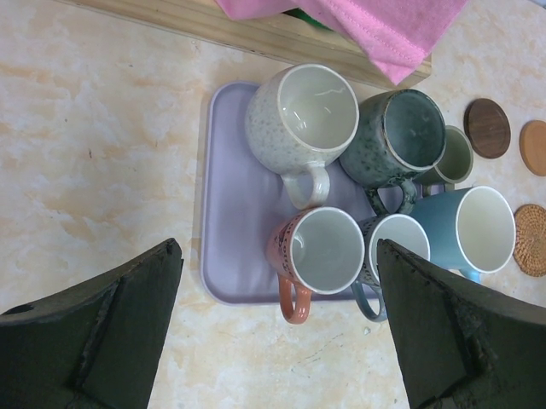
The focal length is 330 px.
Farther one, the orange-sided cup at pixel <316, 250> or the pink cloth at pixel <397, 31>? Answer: The orange-sided cup.
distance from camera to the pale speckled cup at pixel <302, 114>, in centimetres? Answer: About 34.2 cm.
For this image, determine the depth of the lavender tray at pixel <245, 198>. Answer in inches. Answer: About 13.2 in.
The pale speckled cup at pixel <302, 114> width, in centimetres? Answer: About 9.3 cm.
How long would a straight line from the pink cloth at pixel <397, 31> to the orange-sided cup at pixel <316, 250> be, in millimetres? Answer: About 210 mm.
